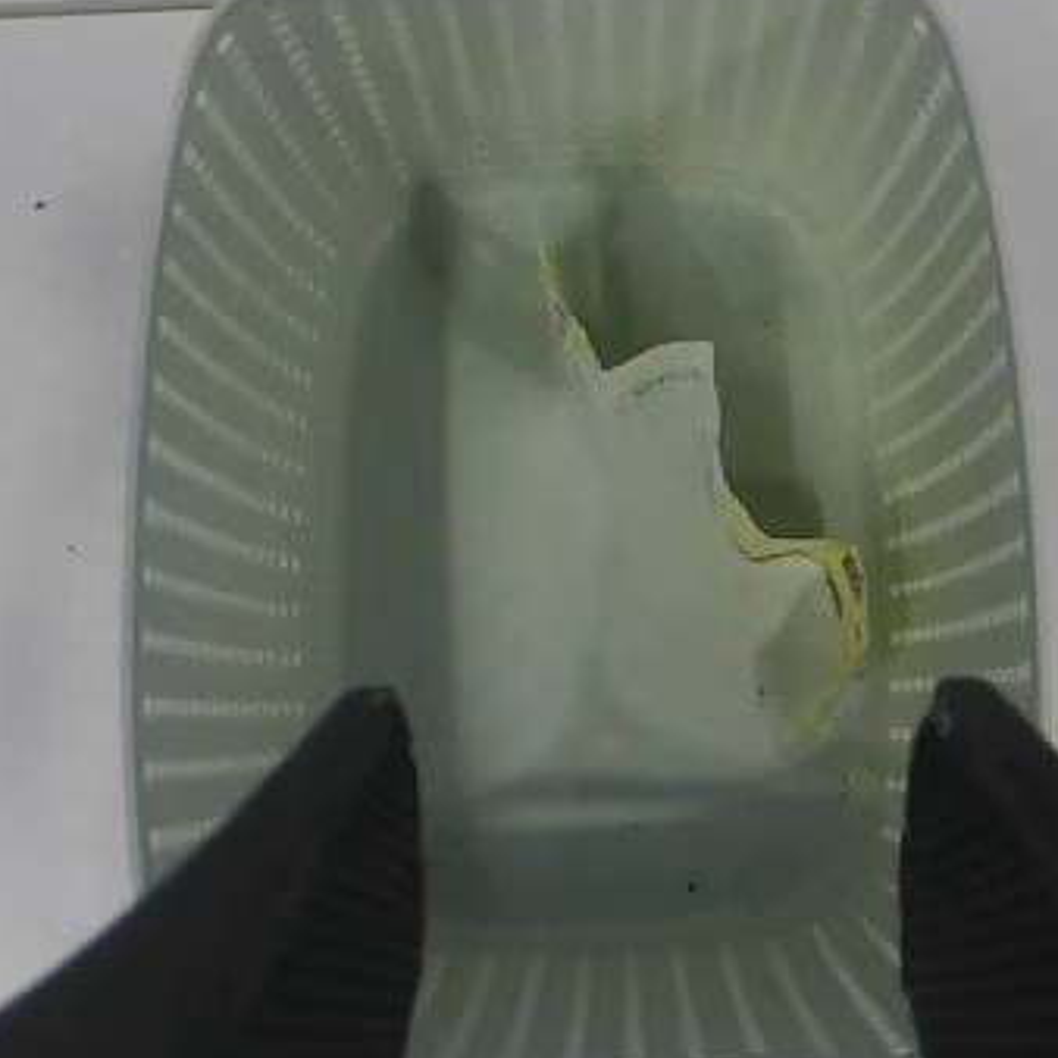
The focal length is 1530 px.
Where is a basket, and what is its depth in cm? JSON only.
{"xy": [730, 107], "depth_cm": 34.4}
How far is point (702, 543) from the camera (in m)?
0.349
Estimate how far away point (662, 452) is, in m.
0.353
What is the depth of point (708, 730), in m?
0.338
